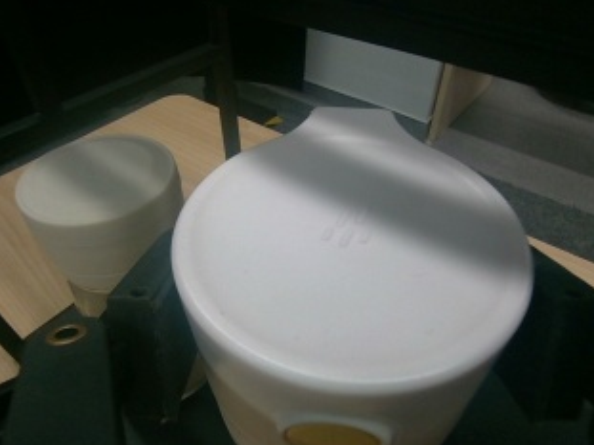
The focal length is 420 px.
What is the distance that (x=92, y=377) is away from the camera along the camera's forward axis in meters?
0.06

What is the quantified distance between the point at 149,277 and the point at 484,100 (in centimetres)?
211.0

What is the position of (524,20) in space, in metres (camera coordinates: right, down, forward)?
(0.088, -0.079, 0.160)

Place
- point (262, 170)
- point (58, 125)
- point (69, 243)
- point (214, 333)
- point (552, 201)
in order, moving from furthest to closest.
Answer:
point (552, 201) > point (58, 125) > point (69, 243) > point (262, 170) > point (214, 333)

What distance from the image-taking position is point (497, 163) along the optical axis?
1546 mm

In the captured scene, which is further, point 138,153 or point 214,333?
point 138,153

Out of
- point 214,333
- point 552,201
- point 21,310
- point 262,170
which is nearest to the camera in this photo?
point 214,333

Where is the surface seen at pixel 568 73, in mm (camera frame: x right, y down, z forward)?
(106, -58, 161)

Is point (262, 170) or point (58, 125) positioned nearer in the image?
point (262, 170)

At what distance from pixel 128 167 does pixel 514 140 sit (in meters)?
1.80

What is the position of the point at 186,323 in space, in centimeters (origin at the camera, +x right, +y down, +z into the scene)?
(-2.2, 2.0, 8.2)

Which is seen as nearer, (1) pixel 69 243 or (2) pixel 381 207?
(2) pixel 381 207

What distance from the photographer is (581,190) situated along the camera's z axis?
143.2 cm

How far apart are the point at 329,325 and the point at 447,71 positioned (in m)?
1.57

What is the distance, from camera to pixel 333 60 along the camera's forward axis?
5.402 feet

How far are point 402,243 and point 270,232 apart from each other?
2.3cm

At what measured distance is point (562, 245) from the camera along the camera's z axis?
1.24 meters

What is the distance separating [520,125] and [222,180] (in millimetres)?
1954

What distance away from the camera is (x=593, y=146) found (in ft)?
5.33

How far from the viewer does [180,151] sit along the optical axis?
1.559 ft

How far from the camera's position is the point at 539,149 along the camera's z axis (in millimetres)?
1606

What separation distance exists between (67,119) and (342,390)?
0.22 metres

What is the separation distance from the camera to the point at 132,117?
540 mm
